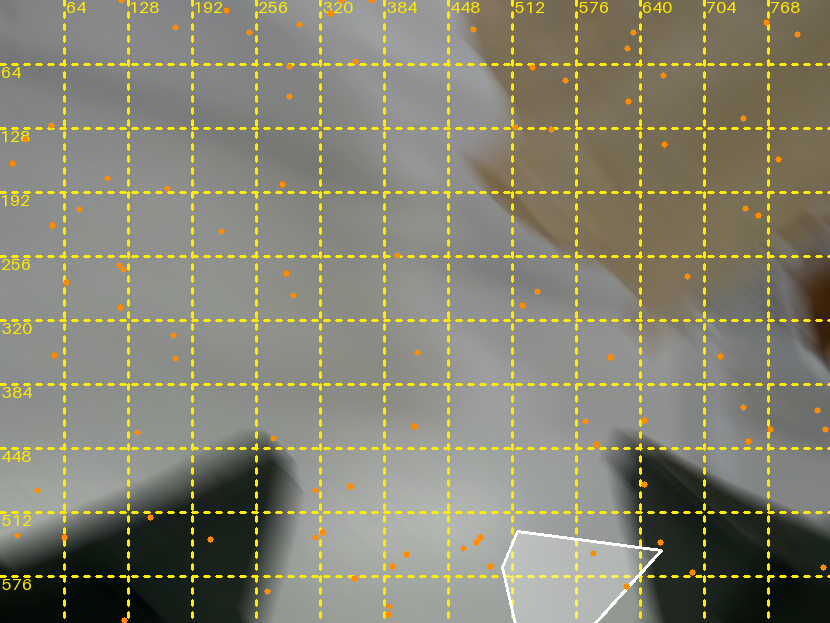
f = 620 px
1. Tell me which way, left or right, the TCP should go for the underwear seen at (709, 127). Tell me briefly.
From what I can see, right.
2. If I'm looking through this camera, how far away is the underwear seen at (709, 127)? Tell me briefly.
About 29.3 cm.
